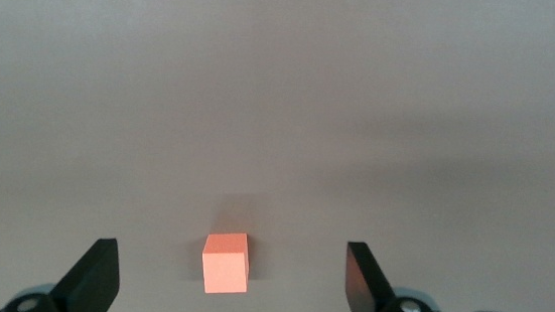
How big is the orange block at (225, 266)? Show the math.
True span: about 8.3 cm
Opposite edges: (224, 234), (227, 293)
Span in pixels = sqrt((227 - 224)^2 + (293 - 234)^2) = 59 px
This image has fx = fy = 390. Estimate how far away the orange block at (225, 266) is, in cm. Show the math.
Distance = focal length * true span / span in pixels = 390 * 8.3 / 59 = 54.9 cm
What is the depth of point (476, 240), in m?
0.603
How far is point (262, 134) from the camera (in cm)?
57.9
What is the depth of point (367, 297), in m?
0.119
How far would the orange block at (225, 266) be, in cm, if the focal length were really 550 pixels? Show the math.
Distance = focal length * true span / span in pixels = 550 * 8.3 / 59 = 77.4 cm
